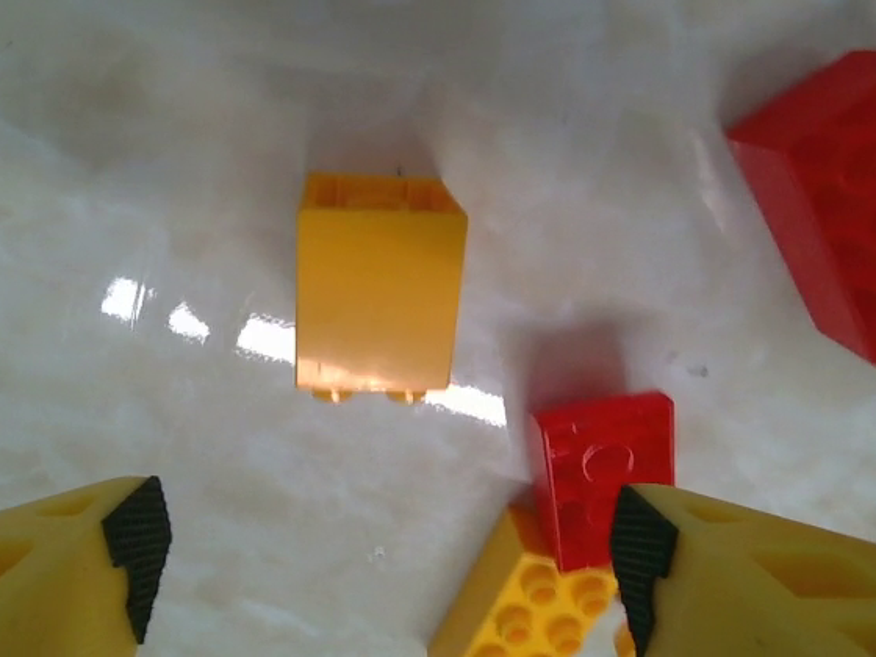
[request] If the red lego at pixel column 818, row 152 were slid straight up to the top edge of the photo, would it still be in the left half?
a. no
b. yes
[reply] a. no
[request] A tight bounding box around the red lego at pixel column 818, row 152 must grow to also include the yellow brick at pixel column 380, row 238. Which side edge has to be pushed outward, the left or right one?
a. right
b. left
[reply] b. left
